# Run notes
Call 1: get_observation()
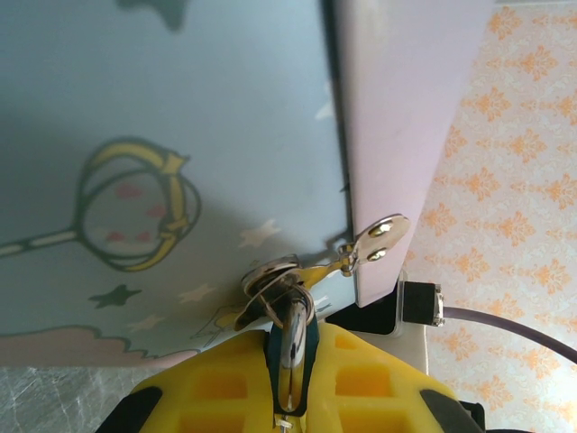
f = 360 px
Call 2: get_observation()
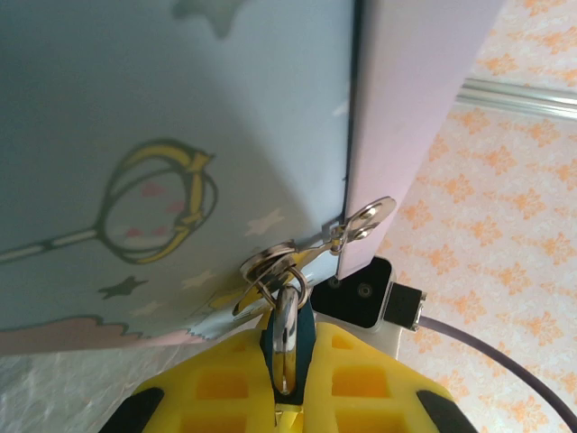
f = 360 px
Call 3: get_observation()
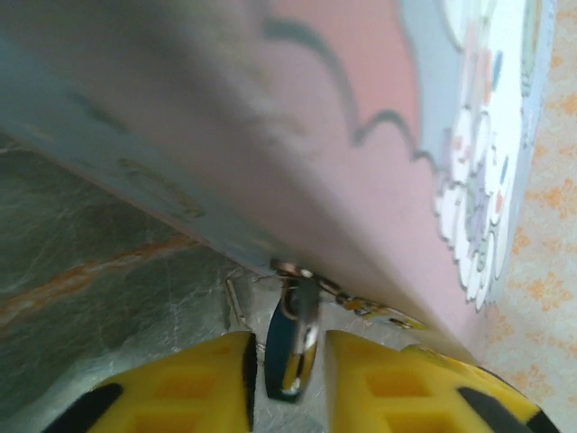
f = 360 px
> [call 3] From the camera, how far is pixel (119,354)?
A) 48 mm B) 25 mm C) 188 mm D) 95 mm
D
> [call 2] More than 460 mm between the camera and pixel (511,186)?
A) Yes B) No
A
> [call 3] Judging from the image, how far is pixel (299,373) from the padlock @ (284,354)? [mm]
6 mm
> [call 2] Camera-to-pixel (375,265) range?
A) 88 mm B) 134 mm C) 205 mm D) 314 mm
C
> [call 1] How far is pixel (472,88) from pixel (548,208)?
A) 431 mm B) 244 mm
B
